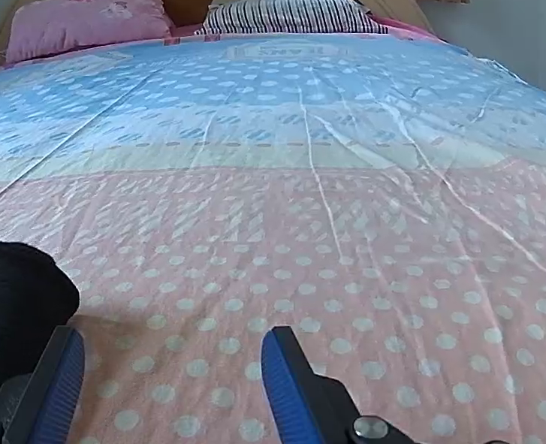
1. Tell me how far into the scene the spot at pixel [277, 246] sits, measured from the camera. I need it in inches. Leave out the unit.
11
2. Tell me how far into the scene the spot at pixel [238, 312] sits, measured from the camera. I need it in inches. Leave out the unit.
9
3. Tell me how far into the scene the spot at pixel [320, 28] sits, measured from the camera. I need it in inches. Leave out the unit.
54
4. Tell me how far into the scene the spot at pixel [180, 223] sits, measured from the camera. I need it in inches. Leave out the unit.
13
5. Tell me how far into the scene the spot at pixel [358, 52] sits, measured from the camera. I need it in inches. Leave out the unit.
39
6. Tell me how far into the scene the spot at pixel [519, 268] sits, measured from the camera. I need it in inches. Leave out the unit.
10
